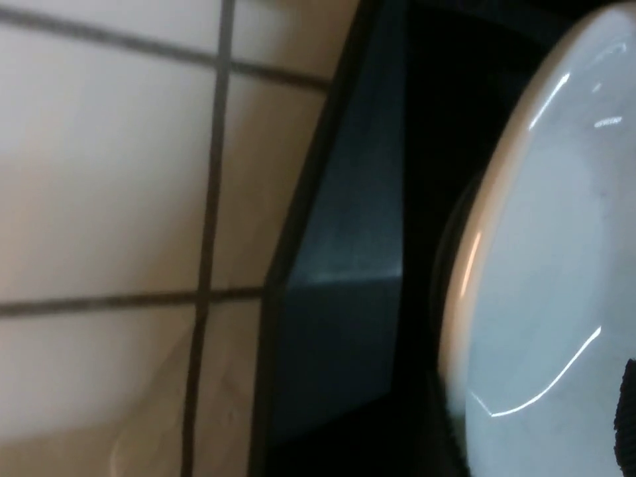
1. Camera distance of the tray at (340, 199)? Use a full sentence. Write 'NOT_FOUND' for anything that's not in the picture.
Looking through the camera, the tray at (340, 199) is about 10cm away.
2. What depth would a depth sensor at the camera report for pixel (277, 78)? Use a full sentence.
Along the camera's viewing axis, pixel (277, 78) is 13cm out.
